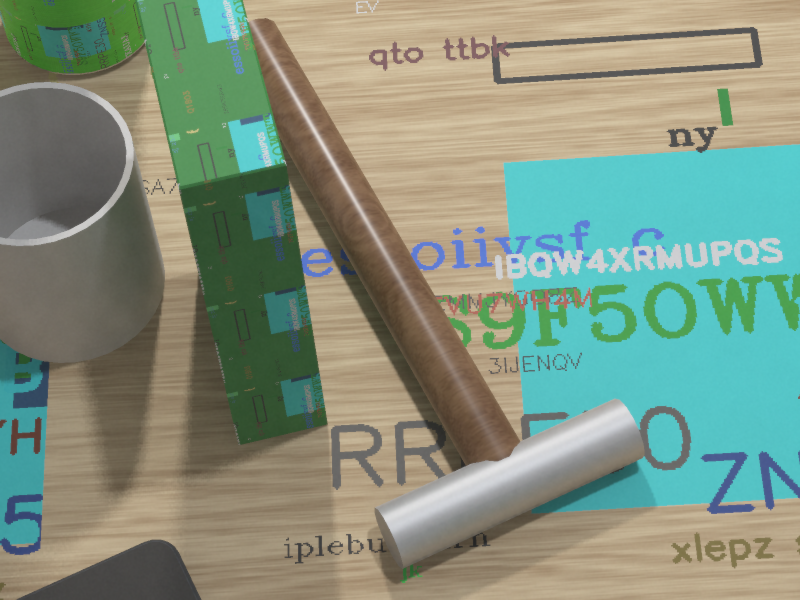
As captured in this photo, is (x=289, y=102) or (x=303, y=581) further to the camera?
(x=289, y=102)

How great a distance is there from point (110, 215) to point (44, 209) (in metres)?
0.111

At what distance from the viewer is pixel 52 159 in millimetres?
973

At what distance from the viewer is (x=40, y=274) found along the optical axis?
2.975 feet

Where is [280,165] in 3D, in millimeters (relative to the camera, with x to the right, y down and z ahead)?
(-42, -47, 783)

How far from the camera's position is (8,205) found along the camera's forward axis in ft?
3.229

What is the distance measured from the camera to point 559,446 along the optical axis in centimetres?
90.3

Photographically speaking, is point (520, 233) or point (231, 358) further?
point (520, 233)

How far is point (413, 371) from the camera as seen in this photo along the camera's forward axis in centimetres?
93.9

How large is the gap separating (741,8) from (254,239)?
33.8cm

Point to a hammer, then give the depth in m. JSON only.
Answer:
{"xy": [433, 349], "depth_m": 0.931}

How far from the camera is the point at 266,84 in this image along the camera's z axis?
1013 mm

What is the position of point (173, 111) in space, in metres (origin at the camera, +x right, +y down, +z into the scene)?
(-0.081, -0.067, 0.798)

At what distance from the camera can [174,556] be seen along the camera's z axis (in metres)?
0.906

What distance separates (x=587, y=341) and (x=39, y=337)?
23.4 cm

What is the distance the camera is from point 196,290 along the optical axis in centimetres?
98.3

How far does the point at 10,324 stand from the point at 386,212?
175mm

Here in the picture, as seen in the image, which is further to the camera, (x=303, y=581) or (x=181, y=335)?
(x=181, y=335)
